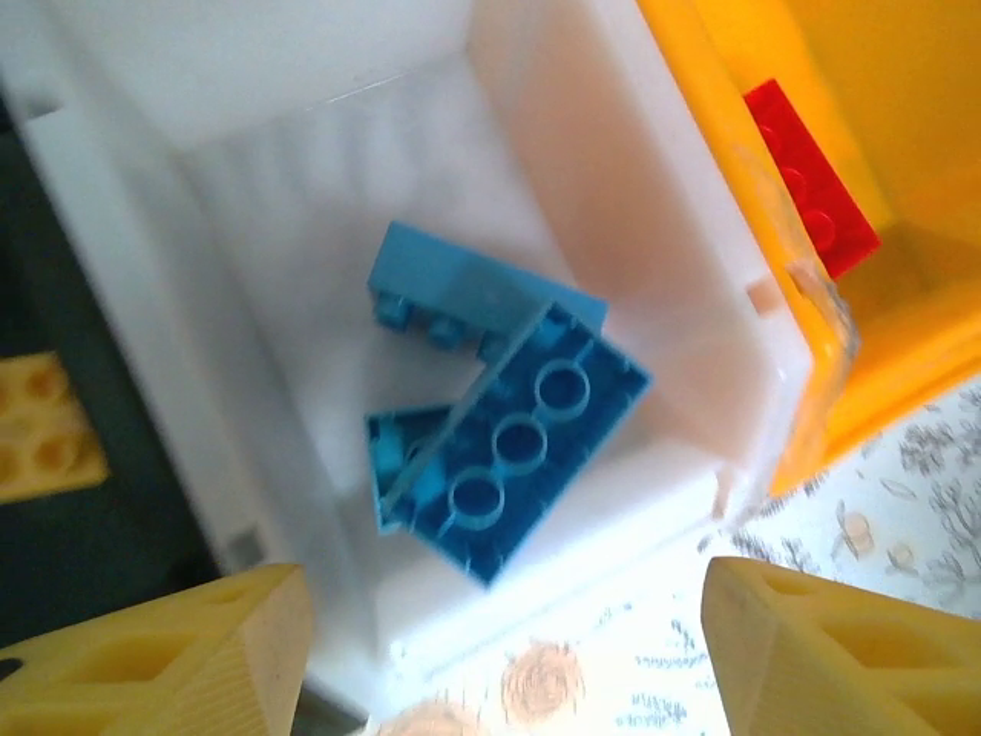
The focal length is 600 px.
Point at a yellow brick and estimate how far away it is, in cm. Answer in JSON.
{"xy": [37, 437], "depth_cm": 13.4}
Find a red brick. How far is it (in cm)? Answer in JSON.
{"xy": [810, 177], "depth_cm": 18.8}
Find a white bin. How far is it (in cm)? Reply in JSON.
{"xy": [307, 184], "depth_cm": 18.7}
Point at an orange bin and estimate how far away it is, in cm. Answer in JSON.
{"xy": [920, 92], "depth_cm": 19.3}
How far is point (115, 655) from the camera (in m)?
0.070
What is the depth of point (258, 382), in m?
0.145
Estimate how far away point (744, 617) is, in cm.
7.9
